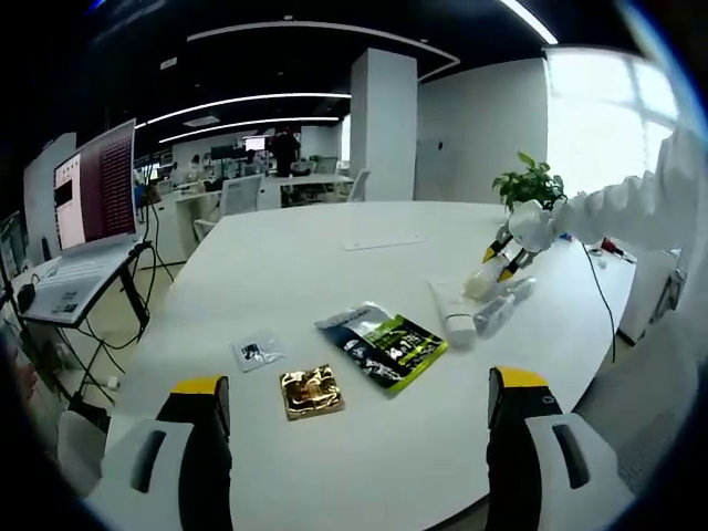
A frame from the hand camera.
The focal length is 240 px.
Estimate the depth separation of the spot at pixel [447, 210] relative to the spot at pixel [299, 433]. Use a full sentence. From the viewpoint, the spot at pixel [447, 210] is farther than the spot at pixel [299, 433] by approximately 934 mm.
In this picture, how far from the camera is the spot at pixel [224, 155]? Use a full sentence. The spot at pixel [224, 155] is at a depth of 4195 mm.
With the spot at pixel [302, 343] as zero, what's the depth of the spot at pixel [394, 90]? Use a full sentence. The distance from the camera to the spot at pixel [394, 90] exceeds that to the spot at pixel [302, 343] by 2121 mm.
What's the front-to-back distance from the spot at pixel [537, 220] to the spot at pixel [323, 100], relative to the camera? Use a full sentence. Relative to the spot at pixel [537, 220], the spot at pixel [323, 100] is further back by 4377 mm.
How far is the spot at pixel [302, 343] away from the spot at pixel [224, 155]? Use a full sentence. The spot at pixel [302, 343] and the spot at pixel [224, 155] are 5512 mm apart.
